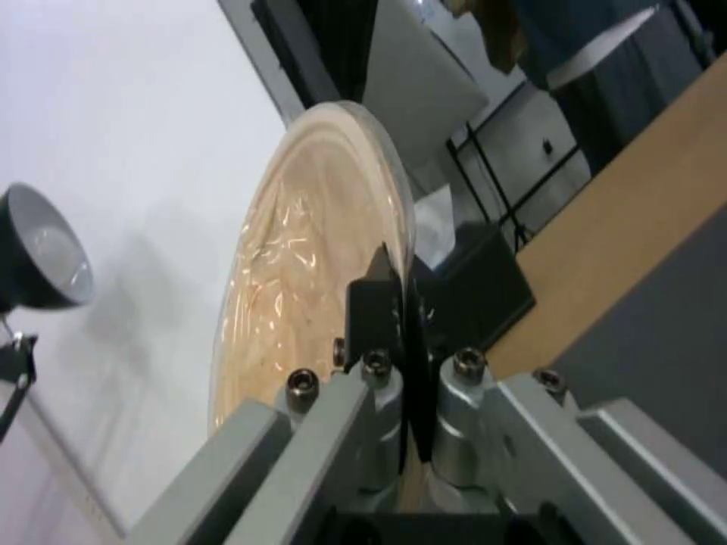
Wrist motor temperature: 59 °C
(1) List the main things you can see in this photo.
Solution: Gripper, round plastic-covered tan object, lamp-like object, white wall, wooden surface, black metal frame
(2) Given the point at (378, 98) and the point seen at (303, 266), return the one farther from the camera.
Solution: It would be the point at (378, 98).
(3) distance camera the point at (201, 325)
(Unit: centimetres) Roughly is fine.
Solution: The camera is 61cm from the point at (201, 325).
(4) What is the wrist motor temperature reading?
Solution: The wrist motor temperature is 59 °C.
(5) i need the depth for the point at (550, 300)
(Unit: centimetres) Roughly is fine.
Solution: It's 43cm away.
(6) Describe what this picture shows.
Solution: A metal gripper with black fingertips holds a round tan object with a shiny clear plastic covering, with a pale wall, a dark lamp-like object and a wooden surface around it.
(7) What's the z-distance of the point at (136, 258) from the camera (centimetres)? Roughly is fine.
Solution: Around 59cm.
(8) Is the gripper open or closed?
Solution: Closed on the round object
